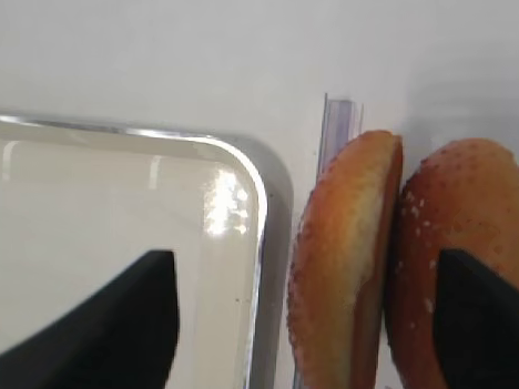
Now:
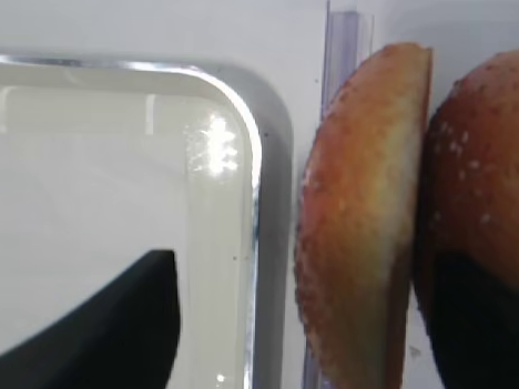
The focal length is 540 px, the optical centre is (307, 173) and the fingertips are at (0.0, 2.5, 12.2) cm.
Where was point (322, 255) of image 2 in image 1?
[308, 284]
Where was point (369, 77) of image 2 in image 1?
[350, 154]
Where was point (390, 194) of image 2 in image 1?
[359, 240]
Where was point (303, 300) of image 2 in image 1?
[292, 322]
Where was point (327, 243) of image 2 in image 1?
[312, 275]
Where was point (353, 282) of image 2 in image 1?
[329, 304]
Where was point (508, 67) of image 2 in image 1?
[455, 152]
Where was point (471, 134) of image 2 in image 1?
[426, 201]
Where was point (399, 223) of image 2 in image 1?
[365, 261]
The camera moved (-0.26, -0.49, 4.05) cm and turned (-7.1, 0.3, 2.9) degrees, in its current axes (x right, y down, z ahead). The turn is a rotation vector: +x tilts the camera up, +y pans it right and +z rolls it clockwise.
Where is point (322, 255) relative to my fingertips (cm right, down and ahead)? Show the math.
In image 1: (308, 284)
Lens distortion: small
With the camera's turn undone = (308, 284) rotated by (7.1, -0.3, -2.9) degrees = (309, 216)
Disparity in y = 216 - 255 = -39 px
Pixels from centre = 216 - 173 = 43 px
Depth = (focal length · move down - pixels from centre · move ahead) / disparity = (540 · (-0.49) - 43 · 4.05) / (-39) = (-264.6 - 174.15) / (-39) = -438.75 / (-39) = 11.2 cm
Right of the camera = (x - centre x) · depth / focal length = (322 - 307) · 11.2 / 540 = 0.3 cm
Down from the camera = (y - centre y) · depth / focal length = (255 - 173) · 11.2 / 540 = 1.7 cm
Offset = (right, down, depth) - fingertips = (0.3, 1.7, 11.2) - (0.0, 2.5, 12.2) = (0.3, -0.8, -1.0) cm
Between the fingers? maybe
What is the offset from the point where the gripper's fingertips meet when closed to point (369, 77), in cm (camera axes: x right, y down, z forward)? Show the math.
In image 1: (350, 154)
Lens distortion: small
With the camera's turn undone = (350, 154) rotated by (7.1, -0.3, -2.9) degrees = (345, 84)
Disparity in x = 345 - 369 = -24 px
Pixels from centre = 345 - 307 = 38 px
Depth = (focal length · move right - pixels from centre · move ahead) / disparity = (540 · (-0.26) - 38 · 4.05) / (-24) = (-140.4 - 153.9) / (-24) = -294.3 / (-24) = 12.3 cm
Right of the camera = (x - centre x) · depth / focal length = (369 - 307) · 12.3 / 540 = 1.4 cm
Down from the camera = (y - centre y) · depth / focal length = (77 - 173) · 12.3 / 540 = -2.2 cm
Offset = (right, down, depth) - fingertips = (1.4, -2.2, 12.3) - (0.0, 2.5, 12.2) = (1.4, -4.7, 0.1) cm
Between the fingers? no
